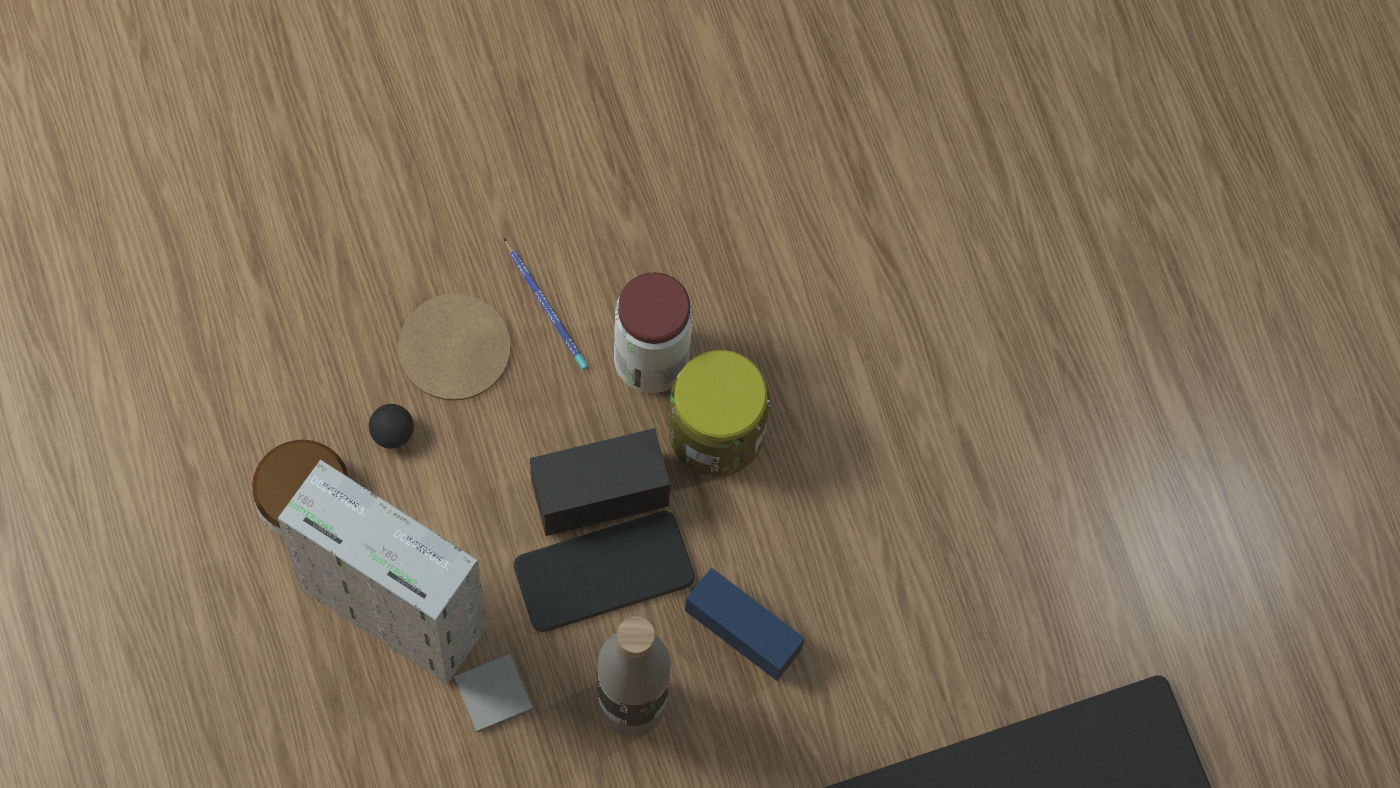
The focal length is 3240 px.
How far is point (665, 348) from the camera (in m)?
2.788
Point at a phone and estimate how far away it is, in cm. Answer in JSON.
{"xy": [603, 571], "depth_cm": 283.6}
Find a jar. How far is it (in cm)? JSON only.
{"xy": [718, 413], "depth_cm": 278.4}
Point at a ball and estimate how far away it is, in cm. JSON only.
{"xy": [391, 426], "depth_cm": 284.1}
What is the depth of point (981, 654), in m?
2.831
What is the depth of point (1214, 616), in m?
2.849
